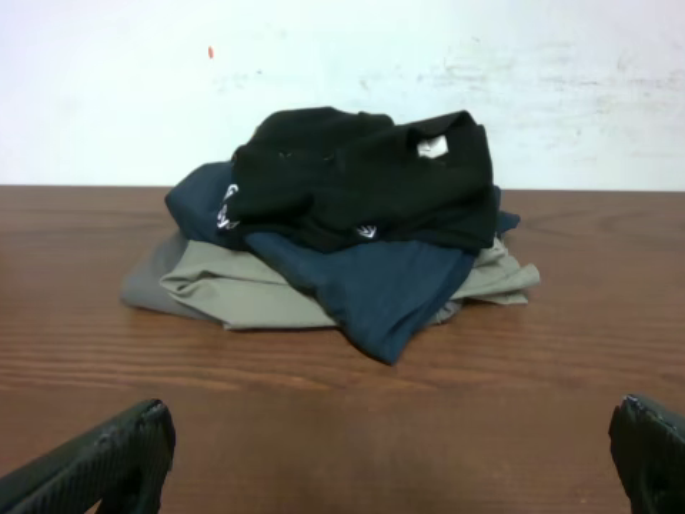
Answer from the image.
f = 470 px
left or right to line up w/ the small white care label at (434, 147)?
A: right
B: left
A
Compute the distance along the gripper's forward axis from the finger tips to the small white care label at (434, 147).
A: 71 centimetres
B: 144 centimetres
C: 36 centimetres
C
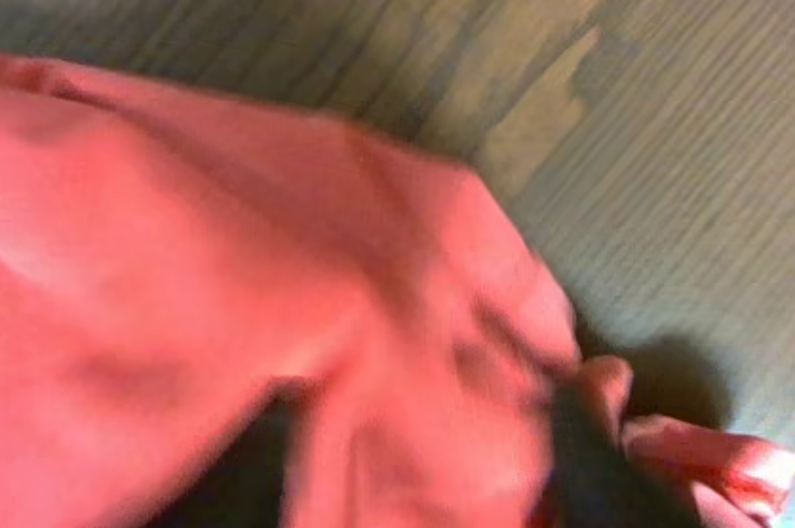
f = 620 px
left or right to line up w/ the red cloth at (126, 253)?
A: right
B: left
B
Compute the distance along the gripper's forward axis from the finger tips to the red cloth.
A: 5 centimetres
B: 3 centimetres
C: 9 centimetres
C
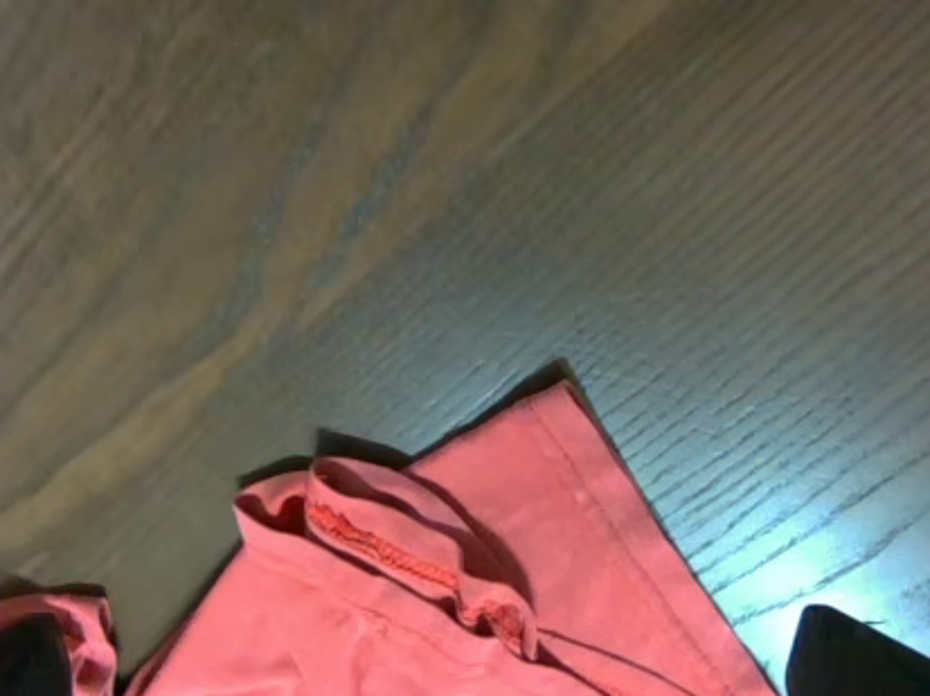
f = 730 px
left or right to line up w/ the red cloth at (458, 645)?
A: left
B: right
B
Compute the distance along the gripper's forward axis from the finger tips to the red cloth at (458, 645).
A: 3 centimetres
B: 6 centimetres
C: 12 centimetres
C
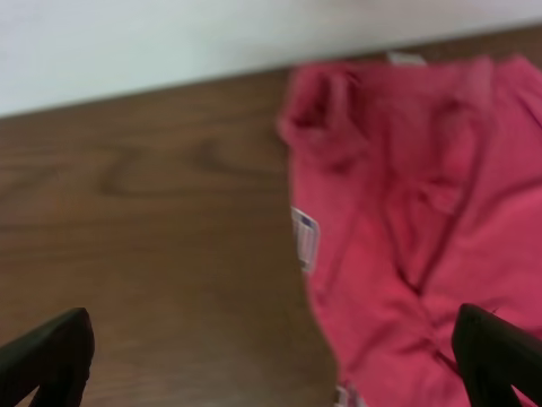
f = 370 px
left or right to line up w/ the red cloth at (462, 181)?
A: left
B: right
B
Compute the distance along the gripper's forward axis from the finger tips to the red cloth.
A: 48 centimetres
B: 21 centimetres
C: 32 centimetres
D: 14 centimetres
B
